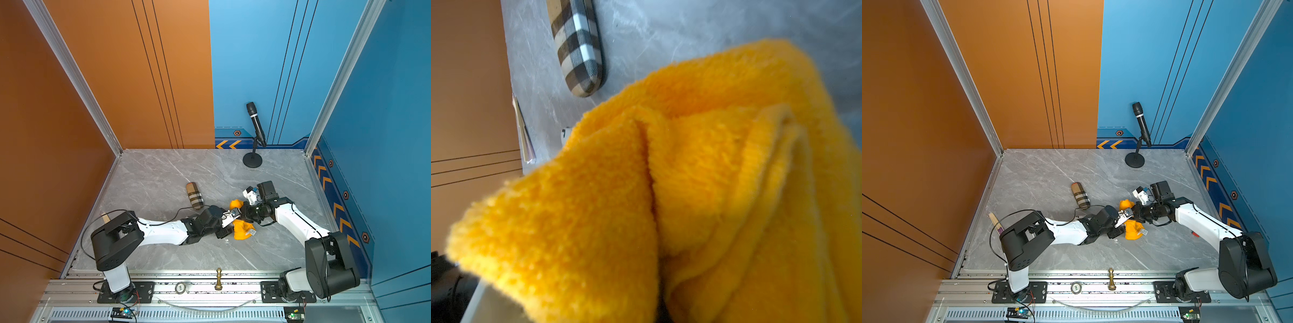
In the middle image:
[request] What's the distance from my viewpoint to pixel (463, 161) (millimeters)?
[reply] Around 546 mm.
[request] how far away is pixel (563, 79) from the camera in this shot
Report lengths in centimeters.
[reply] Around 30.7 cm.
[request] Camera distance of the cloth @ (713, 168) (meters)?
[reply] Around 0.064 m.
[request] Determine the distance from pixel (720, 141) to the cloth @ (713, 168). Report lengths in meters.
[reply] Around 0.009 m.
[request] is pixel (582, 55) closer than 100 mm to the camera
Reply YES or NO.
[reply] NO.
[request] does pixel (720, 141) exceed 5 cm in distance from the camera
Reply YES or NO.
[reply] YES.
